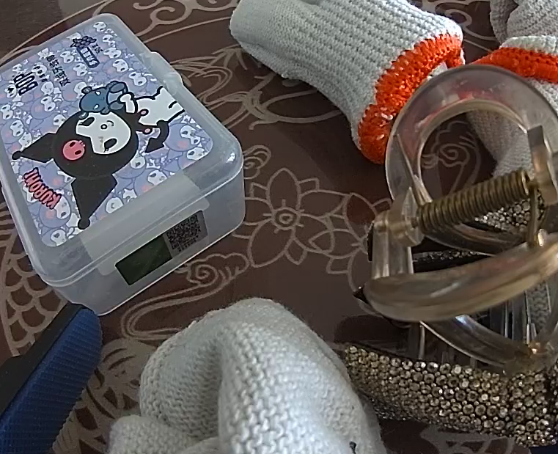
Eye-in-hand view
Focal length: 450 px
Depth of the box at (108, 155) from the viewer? 12.6 centimetres.
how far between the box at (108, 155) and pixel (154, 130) 1.5 centimetres.
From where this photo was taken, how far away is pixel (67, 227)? 11.4 centimetres.
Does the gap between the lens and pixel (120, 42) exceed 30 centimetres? No.
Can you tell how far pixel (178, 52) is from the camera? 20.2 centimetres.
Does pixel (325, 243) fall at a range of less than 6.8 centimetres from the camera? No.
